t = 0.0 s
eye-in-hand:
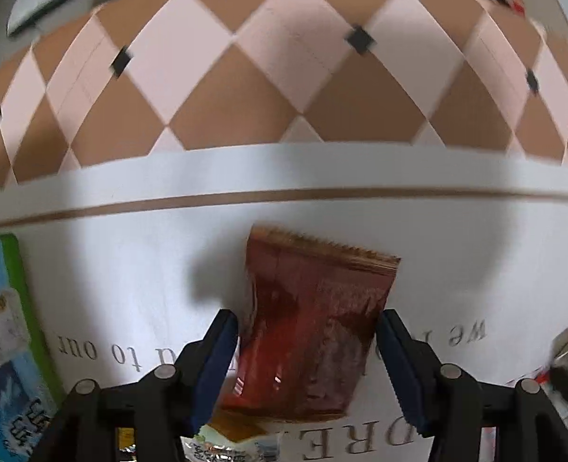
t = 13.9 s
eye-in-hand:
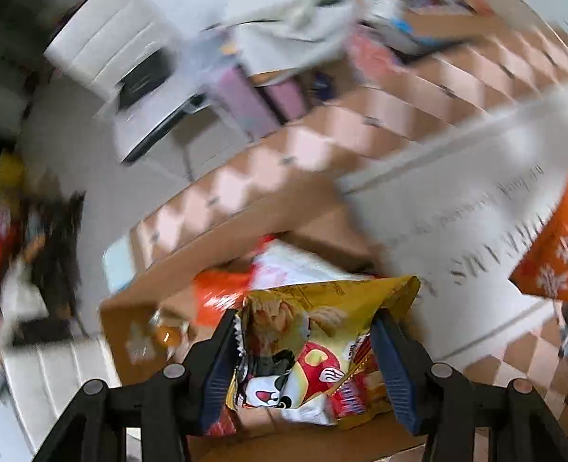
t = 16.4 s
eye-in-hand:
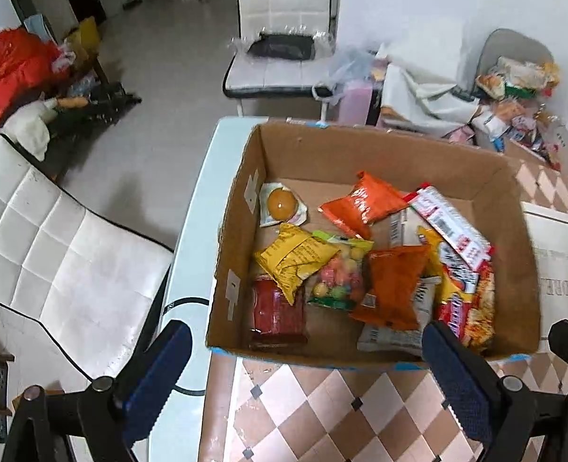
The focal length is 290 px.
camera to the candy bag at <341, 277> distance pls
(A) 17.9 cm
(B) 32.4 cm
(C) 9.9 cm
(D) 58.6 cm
B
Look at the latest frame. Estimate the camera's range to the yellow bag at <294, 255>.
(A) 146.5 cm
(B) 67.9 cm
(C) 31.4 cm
C
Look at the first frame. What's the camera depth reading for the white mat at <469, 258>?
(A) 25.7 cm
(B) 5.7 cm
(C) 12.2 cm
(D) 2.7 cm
C
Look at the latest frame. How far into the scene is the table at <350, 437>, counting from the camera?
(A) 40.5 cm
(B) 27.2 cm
B
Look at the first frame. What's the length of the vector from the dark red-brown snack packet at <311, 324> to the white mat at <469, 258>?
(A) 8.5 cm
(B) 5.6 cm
A
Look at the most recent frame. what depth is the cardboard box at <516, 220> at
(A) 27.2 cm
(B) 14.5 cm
A
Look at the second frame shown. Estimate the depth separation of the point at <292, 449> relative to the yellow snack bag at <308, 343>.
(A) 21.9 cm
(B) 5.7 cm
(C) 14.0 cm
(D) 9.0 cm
C
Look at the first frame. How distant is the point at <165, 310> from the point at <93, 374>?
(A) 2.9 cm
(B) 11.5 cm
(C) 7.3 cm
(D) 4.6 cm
C
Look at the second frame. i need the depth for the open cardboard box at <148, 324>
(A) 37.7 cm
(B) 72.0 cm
A
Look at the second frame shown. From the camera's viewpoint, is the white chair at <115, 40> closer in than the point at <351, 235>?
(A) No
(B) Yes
A
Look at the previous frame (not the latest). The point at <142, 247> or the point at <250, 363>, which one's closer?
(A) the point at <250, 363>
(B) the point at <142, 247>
A
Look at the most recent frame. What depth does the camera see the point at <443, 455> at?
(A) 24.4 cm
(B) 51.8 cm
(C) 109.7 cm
A
